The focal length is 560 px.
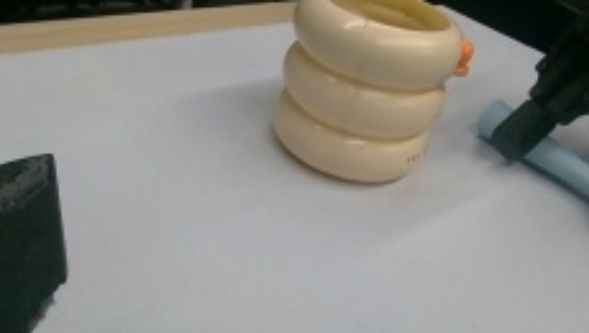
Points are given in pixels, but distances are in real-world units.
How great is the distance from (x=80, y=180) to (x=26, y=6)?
5.911ft

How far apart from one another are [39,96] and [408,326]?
0.848 feet

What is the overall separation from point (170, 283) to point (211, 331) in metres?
0.03

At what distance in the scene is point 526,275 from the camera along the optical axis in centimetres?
31.0

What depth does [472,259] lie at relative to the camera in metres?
0.31

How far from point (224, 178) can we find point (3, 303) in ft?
0.82

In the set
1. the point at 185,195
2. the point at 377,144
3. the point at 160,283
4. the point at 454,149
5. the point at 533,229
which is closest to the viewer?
the point at 160,283

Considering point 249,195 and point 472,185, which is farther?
point 472,185

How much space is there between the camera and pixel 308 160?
33.7 centimetres

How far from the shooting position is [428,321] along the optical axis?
0.874ft

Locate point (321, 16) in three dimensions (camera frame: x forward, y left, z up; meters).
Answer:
(0.303, -0.015, 0.083)

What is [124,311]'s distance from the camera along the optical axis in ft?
0.76

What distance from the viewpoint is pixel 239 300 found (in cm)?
25.0

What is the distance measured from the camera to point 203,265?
263 mm

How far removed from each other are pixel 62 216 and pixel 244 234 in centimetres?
8.9

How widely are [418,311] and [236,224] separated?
0.10 meters

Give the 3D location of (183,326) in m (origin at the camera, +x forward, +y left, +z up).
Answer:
(0.232, 0.046, -0.066)

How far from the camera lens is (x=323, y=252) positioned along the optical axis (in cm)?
28.8

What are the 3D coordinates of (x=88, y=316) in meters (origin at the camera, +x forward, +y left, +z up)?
(0.226, 0.083, -0.060)

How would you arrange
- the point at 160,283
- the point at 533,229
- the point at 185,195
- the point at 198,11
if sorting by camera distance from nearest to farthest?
the point at 160,283, the point at 185,195, the point at 533,229, the point at 198,11

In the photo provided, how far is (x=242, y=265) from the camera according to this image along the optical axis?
0.27 metres

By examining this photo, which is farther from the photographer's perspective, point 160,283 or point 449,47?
point 449,47

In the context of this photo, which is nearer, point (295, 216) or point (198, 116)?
point (295, 216)
